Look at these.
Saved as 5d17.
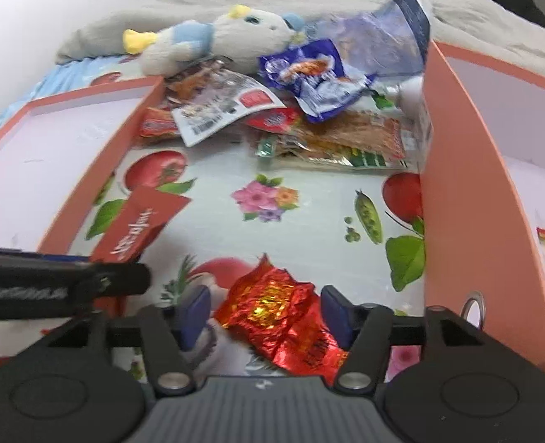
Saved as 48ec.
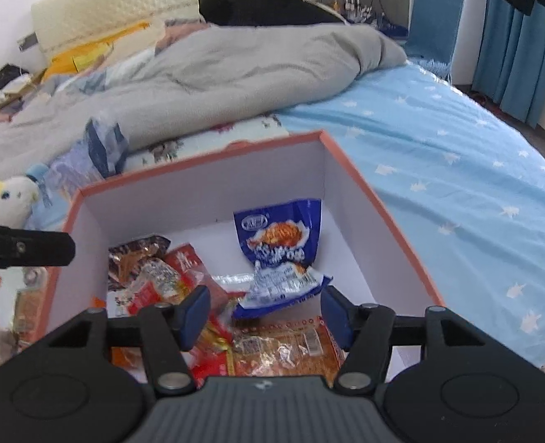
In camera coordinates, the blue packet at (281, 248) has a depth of 36 centimeters.
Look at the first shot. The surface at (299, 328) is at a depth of 15 centimeters.
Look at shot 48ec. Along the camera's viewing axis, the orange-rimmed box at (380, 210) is 27 centimeters out.
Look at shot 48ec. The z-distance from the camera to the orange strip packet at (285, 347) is 28 centimeters.
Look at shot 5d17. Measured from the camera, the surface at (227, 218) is 25 centimeters away.
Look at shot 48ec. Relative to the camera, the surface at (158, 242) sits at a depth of 38 centimeters.
